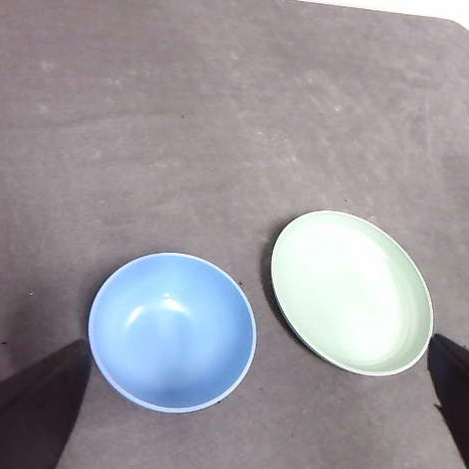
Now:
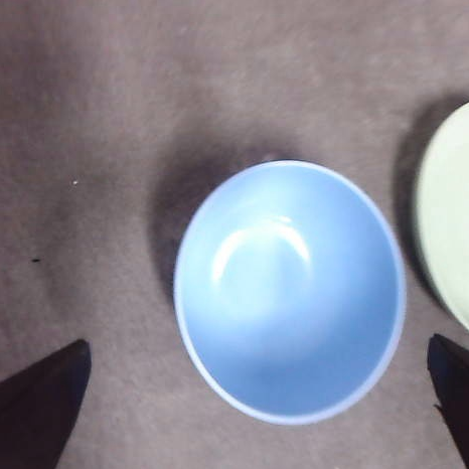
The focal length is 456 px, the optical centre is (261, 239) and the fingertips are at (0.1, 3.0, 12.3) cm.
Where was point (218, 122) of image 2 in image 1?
[129, 249]
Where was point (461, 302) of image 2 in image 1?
[332, 350]
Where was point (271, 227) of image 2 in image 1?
[162, 303]
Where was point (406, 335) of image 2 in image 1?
[289, 376]
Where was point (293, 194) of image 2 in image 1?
[175, 278]
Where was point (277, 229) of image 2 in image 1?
[166, 304]
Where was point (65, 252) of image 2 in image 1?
[24, 336]
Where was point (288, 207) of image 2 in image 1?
[171, 287]
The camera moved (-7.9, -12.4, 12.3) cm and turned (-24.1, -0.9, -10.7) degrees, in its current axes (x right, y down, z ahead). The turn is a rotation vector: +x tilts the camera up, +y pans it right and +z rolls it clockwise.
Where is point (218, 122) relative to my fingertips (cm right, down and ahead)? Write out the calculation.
In image 1: (129, 249)
Lens distortion: small
Without the rotation = (129, 249) rotated by (24.1, 0.9, 10.7) degrees = (144, 21)
Disparity in y = 21 - 122 = -101 px
Pixels from centre = 21 - 239 = -218 px
Depth = (focal length × move down - pixels from centre × move ahead) / disparity = (456 × (-12.4) - (-218) × 12.3) / (-101) = (-5654.4 - (-2681.4)) / (-101) = -2973 / (-101) = 29.4 cm
Right of the camera = (x - centre x) × depth / focal length = (218 - 261) × 29.4 / 456 = -2.8 cm
Down from the camera = (y - centre y) × depth / focal length = (122 - 239) × 29.4 / 456 = -7.5 cm
Offset = (right, down, depth) - fingertips = (-2.8, -7.5, 29.4) - (0.1, 3.0, 12.3) = (-2.9, -10.5, 17.1) cm
Between the fingers? no
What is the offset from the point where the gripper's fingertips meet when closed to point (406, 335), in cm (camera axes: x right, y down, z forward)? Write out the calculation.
In image 1: (289, 376)
Lens distortion: small
Without the rotation = (289, 376) rotated by (24.1, 0.9, 10.7) degrees = (288, 184)
Disparity in y = 184 - 335 = -151 px
Pixels from centre = 184 - 239 = -55 px
Depth = (focal length × move down - pixels from centre × move ahead) / disparity = (456 × (-12.4) - (-55) × 12.3) / (-151) = (-5654.4 - (-676.5)) / (-151) = -4977.9 / (-151) = 33.0 cm
Right of the camera = (x - centre x) × depth / focal length = (406 - 261) × 33.0 / 456 = 10.5 cm
Down from the camera = (y - centre y) × depth / focal length = (335 - 239) × 33.0 / 456 = 6.9 cm
Offset = (right, down, depth) - fingertips = (10.5, 6.9, 33.0) - (0.1, 3.0, 12.3) = (10.4, 3.9, 20.7) cm
Between the fingers? no
